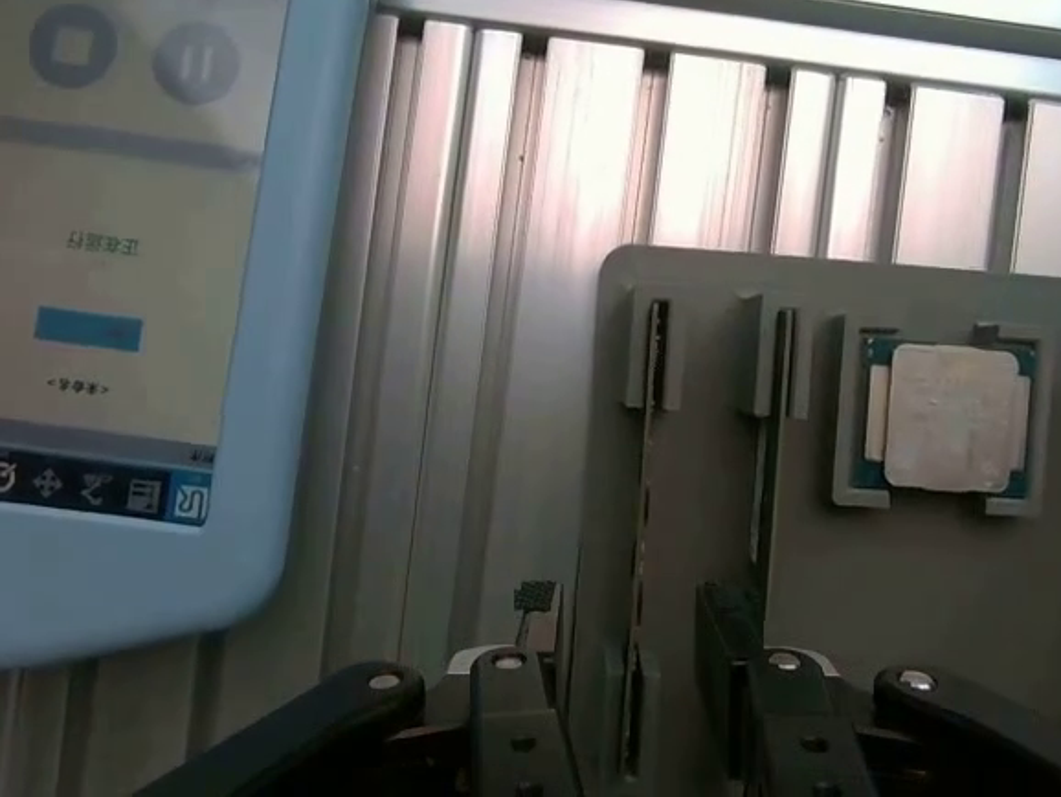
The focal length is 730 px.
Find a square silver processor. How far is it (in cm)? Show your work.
Position in the image: (951, 430)
Edge pixels: (950, 491), (956, 346)
Span in pixels = √((956 - 950)² + (491 - 346)²) = 145 px
Real span ≈ 4.3 cm
Depth = focal length × real span / span in pixels = 730 × 4.3 / 145 = 21.6 cm
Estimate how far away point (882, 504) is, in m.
0.21
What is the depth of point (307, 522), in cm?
22.6
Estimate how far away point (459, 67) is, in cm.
23.0
